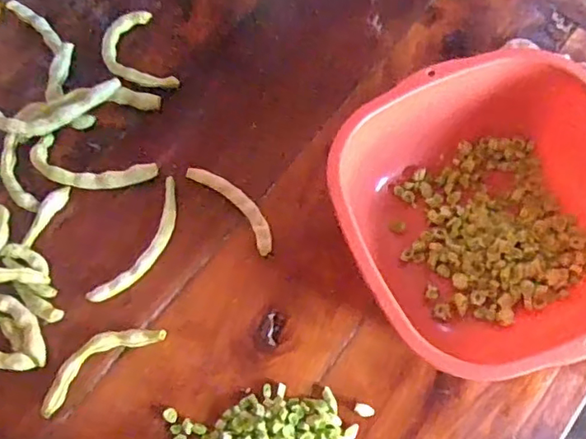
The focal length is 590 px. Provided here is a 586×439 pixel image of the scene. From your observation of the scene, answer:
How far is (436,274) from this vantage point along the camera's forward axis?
1.819 ft

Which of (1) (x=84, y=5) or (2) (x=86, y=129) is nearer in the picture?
(2) (x=86, y=129)

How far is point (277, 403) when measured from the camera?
52.0cm

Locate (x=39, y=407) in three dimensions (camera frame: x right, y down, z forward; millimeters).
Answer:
(-228, 171, 548)

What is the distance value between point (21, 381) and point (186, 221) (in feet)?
0.69

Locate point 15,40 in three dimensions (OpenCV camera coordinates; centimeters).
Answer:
(-34.0, -22.0, 76.1)

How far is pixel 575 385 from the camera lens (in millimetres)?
515

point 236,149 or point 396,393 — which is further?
point 236,149

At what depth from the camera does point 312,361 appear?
542mm

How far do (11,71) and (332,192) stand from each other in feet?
1.58

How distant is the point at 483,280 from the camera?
1.772ft

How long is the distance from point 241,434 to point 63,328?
201mm

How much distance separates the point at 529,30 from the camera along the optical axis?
0.63m

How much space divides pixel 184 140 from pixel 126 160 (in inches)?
2.55

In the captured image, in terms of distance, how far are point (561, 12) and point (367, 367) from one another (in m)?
0.45

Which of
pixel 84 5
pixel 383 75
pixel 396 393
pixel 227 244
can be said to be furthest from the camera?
pixel 84 5

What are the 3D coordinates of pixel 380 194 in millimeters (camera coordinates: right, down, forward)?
(87, -24, 577)

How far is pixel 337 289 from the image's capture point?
56.3cm

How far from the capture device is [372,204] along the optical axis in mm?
570

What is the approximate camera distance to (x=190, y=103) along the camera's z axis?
0.64 m

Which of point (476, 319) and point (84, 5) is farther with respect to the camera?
point (84, 5)

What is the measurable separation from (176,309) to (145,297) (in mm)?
33

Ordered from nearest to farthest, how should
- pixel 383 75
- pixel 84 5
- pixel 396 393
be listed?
pixel 396 393 < pixel 383 75 < pixel 84 5
